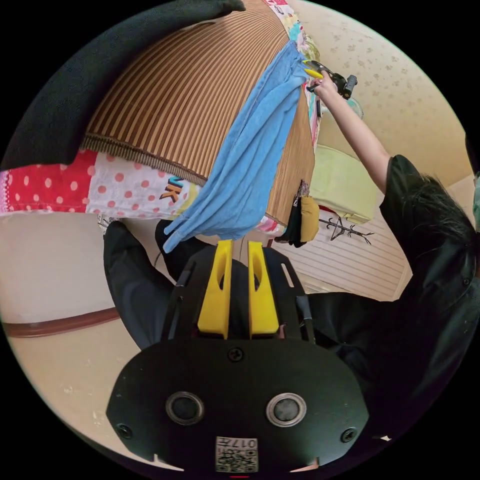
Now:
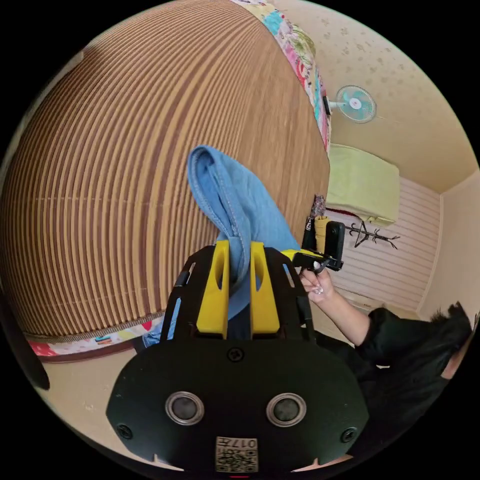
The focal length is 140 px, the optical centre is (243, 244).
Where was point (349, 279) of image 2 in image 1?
[324, 270]
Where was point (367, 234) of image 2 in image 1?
[343, 228]
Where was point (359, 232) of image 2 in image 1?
[336, 226]
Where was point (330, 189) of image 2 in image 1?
[313, 183]
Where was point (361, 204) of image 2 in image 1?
[339, 201]
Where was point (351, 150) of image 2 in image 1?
[335, 152]
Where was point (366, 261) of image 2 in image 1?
[341, 254]
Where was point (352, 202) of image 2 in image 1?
[330, 198]
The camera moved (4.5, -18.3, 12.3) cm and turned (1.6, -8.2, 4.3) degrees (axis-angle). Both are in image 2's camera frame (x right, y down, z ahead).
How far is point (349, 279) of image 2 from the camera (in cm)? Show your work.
Match in image 1: (324, 270)
Lens distortion: too large to triangulate
Depth ≈ 195.1 cm
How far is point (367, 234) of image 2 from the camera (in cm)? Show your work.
Match in image 1: (343, 228)
Lens distortion: too large to triangulate
Depth ≈ 161.7 cm
